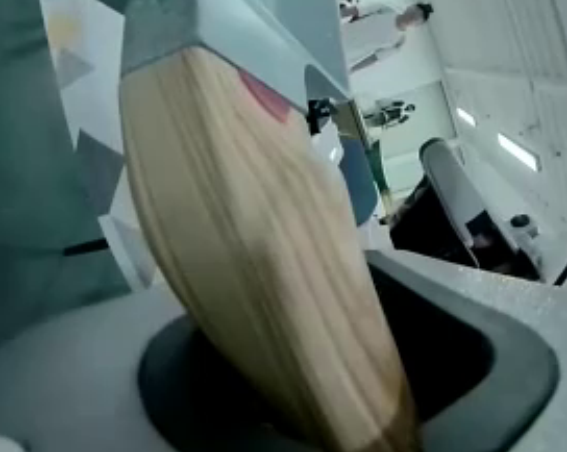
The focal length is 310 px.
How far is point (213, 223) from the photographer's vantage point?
60 millimetres

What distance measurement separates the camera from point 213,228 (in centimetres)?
6.1

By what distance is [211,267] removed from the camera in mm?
62

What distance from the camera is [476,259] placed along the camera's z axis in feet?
0.791

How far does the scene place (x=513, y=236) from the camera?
227 millimetres

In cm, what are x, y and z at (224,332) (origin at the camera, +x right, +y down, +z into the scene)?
(-1.2, 2.1, 6.6)

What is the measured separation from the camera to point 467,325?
0.205 feet

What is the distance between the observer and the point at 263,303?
0.062 meters

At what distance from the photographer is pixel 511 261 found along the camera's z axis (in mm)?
234

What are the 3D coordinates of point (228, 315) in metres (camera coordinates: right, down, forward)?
(-0.011, 0.017, 0.065)

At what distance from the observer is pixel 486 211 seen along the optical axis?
20.9 cm
